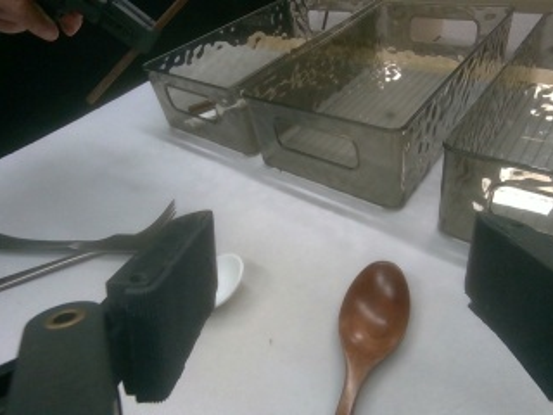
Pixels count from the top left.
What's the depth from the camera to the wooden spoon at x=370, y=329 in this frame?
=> 21.4cm
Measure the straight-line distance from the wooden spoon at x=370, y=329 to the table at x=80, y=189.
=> 34.2cm
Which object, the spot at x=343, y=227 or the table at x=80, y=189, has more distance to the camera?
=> The table at x=80, y=189
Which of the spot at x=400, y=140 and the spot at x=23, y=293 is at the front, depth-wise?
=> The spot at x=400, y=140
